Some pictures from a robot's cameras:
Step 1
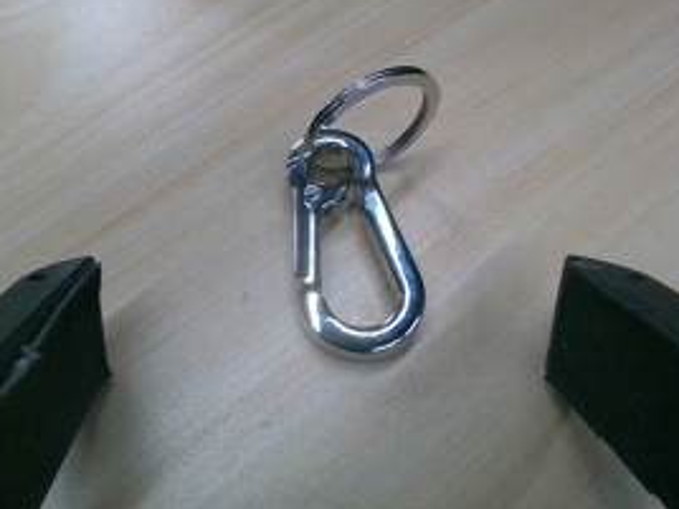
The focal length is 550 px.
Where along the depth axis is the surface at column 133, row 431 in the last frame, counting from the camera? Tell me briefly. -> Depth: 3.7 inches.
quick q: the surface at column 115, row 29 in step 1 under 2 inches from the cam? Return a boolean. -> False
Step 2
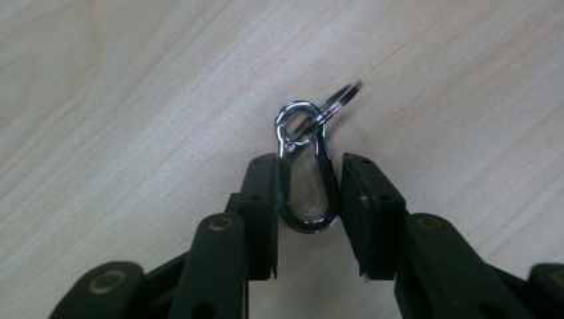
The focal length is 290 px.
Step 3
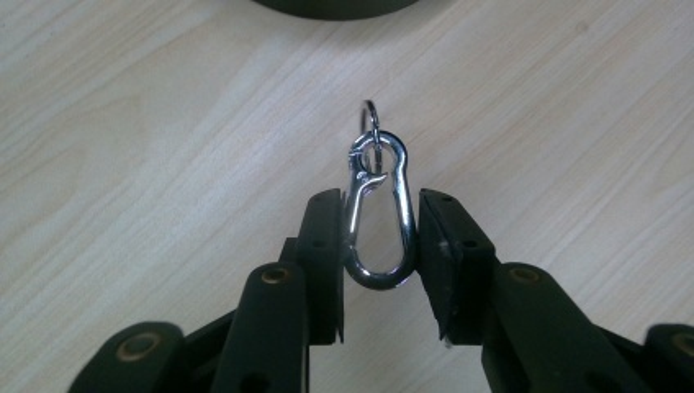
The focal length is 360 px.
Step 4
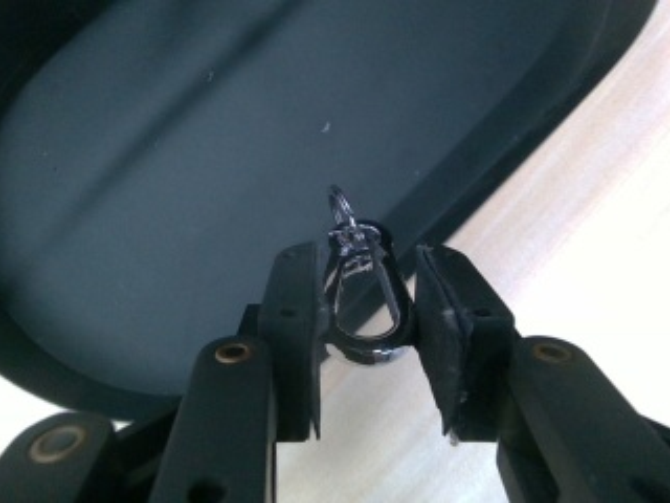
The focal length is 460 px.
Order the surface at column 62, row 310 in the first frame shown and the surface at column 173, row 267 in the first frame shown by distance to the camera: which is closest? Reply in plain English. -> the surface at column 62, row 310 in the first frame shown
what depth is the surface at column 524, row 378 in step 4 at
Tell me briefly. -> Roughly 2.7 inches from the viewpoint.
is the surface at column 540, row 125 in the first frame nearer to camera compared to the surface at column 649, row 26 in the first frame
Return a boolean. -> True
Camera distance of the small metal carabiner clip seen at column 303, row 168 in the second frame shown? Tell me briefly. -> It's 4.2 inches away.
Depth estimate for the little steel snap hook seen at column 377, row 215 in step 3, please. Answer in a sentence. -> The little steel snap hook seen at column 377, row 215 in step 3 sits about 6.0 inches away.
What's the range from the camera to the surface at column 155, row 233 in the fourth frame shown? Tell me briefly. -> It's 6.6 inches away.
